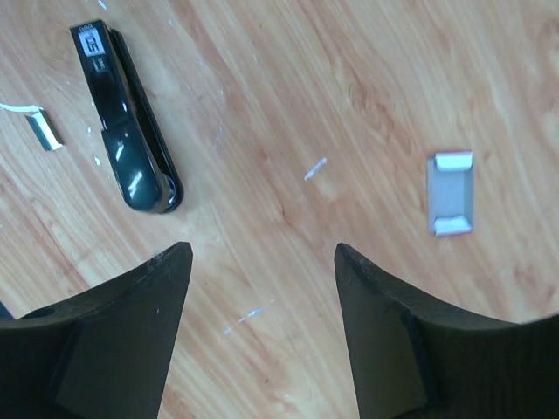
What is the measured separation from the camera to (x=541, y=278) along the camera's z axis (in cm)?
34.2

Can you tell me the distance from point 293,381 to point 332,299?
0.296ft

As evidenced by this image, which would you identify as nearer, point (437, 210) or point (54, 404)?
point (54, 404)

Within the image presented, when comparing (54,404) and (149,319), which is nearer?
(54,404)

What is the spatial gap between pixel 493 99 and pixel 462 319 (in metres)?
0.32

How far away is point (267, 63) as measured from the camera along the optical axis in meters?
0.29

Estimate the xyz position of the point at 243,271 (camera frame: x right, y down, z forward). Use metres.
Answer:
(-0.031, 0.058, 0.310)

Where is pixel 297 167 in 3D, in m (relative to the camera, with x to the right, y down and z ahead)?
(0.018, -0.036, 0.303)

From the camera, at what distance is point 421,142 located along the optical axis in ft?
1.02

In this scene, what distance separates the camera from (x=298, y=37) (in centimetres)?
29.0

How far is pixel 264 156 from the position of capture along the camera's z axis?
300mm

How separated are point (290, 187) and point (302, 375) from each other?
184 mm

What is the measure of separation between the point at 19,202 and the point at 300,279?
25.1 cm

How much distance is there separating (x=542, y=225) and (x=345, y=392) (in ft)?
0.84

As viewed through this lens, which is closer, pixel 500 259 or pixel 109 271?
pixel 109 271

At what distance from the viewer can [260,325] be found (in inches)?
12.53

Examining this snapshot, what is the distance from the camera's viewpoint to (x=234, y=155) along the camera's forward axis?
297 mm

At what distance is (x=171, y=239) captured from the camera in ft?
0.98

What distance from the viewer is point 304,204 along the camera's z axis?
30.8cm

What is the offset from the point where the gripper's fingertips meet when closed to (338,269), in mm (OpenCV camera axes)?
(32, 7, -6)

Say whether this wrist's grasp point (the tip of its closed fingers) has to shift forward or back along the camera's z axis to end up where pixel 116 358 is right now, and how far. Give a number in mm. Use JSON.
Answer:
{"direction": "back", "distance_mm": 69}

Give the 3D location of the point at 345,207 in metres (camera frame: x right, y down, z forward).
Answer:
(0.063, 0.000, 0.313)

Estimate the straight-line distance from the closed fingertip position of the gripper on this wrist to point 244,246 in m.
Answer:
0.16

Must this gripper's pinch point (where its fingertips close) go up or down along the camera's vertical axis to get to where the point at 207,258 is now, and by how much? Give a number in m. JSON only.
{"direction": "down", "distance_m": 0.027}

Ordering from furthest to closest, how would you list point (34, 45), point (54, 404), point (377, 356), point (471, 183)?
point (471, 183)
point (34, 45)
point (377, 356)
point (54, 404)

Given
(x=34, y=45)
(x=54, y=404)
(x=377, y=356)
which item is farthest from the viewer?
(x=34, y=45)

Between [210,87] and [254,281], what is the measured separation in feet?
0.57
